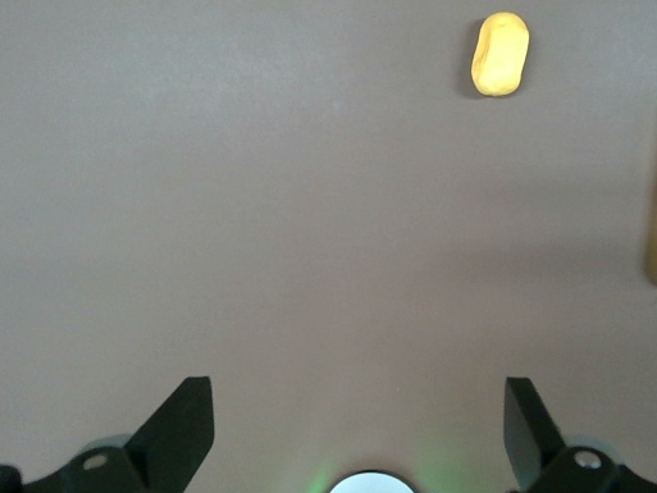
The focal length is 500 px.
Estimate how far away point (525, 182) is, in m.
0.620
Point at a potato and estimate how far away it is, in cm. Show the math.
Pixel: (502, 48)
Endpoints: (490, 94), (510, 13)
Span in the image = sqrt((510 - 490)**2 + (94 - 13)**2) = 83 px
Actual span ~ 8.9 cm
Distance from the camera = focal length * actual span / span in the image = 500 * 8.9 / 83 = 53.6 cm
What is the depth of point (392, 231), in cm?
63.8
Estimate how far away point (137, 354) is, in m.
0.686
